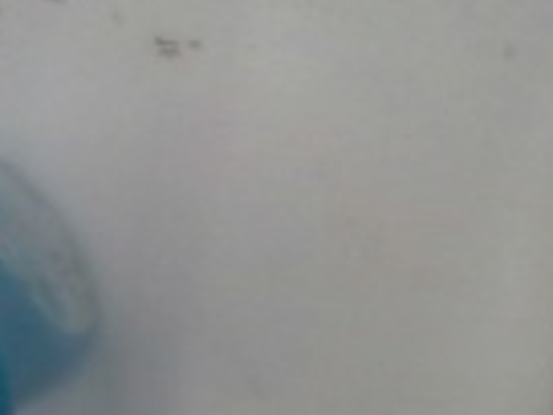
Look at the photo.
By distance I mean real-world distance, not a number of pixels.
The Euclidean distance from point <14, 132> to point <282, 26> measures 0.104 m.
Point <205, 315> appears at a camera distance of 0.324 m.
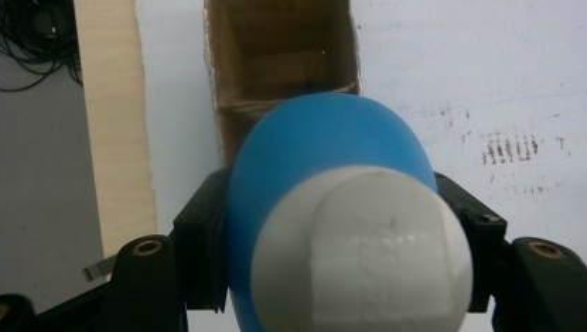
The Euclidean distance from point <41, 305> to point <242, 182> measures 1.456 m.
Point <41, 305> appears at a camera distance of 1.108 m.
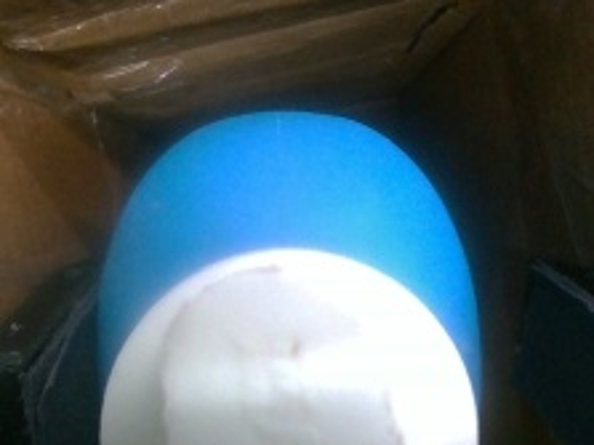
The Euclidean distance from point <550, 403> to point <443, 51> measures 0.095 m.
Point <582, 321> appears at a camera distance of 0.080 m.
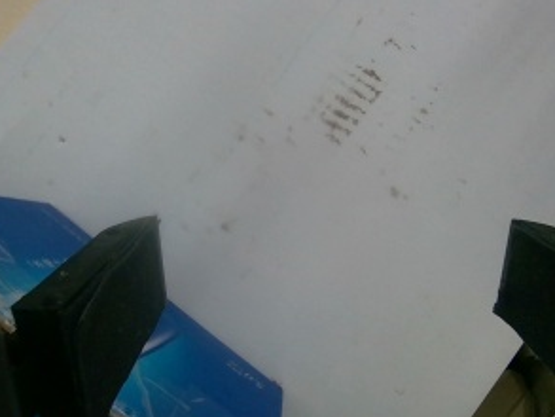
The Euclidean distance from point <502, 46> to point <483, 154> measures 0.098 m.
Point <122, 334> appears at a camera distance of 0.078 m.
